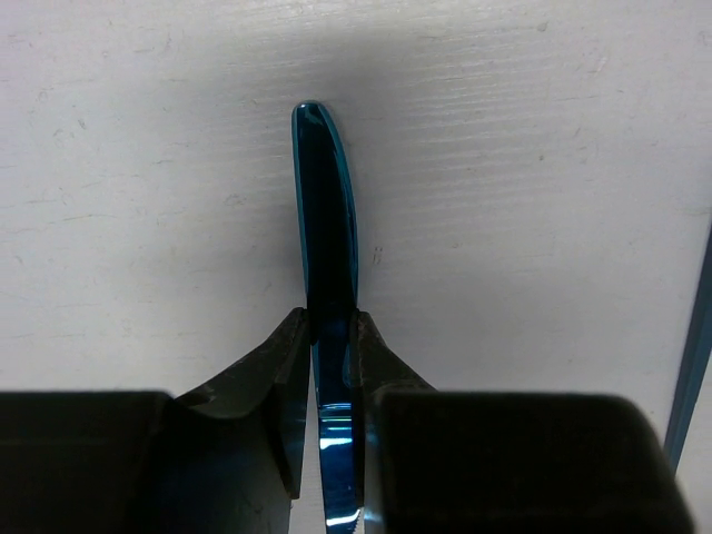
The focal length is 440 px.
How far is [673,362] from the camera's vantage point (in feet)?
0.54

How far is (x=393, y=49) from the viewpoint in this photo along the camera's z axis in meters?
0.12

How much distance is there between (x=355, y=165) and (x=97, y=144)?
0.08 m

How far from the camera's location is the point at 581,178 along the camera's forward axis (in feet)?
0.43

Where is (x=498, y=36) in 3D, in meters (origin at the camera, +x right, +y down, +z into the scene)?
(0.040, -0.062, 0.113)

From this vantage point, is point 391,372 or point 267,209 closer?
point 391,372

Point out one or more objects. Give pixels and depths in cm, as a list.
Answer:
- knife [326, 223]: 13.3 cm

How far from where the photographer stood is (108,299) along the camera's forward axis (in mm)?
157

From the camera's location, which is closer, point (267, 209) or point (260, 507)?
point (260, 507)

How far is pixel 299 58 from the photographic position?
0.12 meters

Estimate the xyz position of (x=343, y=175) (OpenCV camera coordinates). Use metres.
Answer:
(-0.001, -0.028, 0.128)

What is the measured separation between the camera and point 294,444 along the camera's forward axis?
99mm

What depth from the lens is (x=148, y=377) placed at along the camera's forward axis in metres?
0.17

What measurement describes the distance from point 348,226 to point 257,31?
0.06 m

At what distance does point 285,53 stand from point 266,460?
100 mm

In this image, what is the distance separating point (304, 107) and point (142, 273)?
0.266ft

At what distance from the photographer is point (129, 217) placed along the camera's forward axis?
5.54 inches

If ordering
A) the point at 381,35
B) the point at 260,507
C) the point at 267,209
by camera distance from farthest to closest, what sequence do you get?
the point at 267,209 → the point at 381,35 → the point at 260,507
